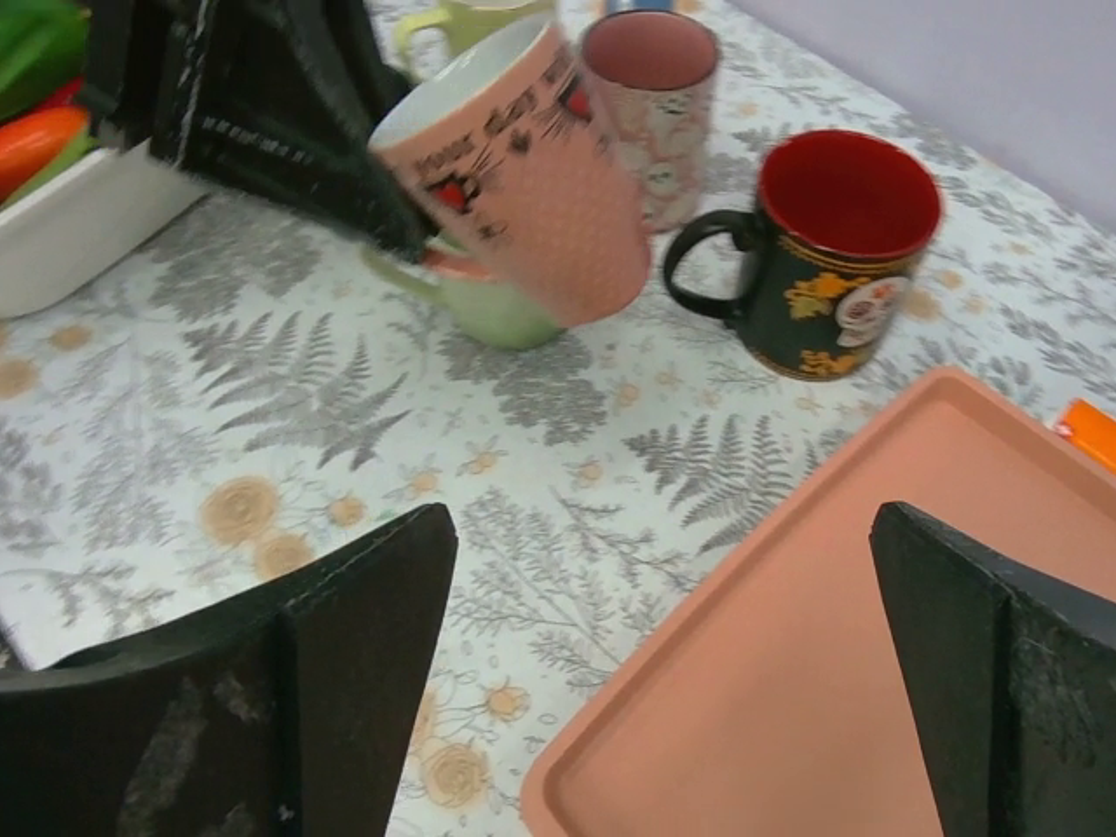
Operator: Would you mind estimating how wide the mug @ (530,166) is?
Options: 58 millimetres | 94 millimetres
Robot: 58 millimetres
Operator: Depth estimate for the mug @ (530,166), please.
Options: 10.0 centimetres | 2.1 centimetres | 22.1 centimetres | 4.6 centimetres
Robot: 22.1 centimetres
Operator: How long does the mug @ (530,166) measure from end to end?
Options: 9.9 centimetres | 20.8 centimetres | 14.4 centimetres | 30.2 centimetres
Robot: 9.9 centimetres
